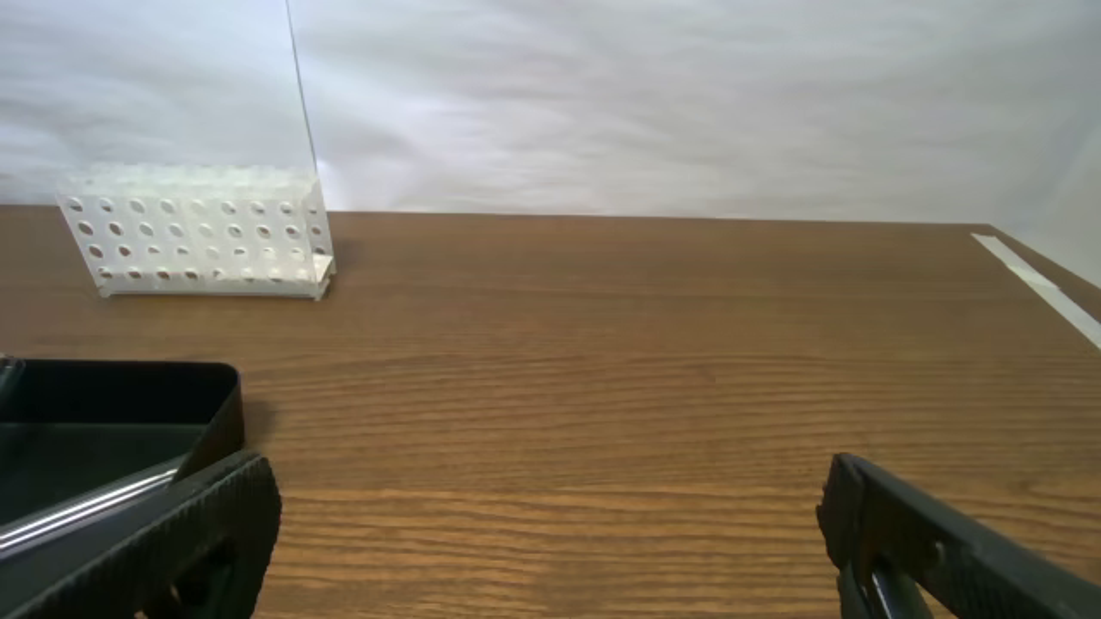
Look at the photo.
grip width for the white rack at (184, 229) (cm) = 10.1
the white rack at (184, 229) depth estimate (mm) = 433
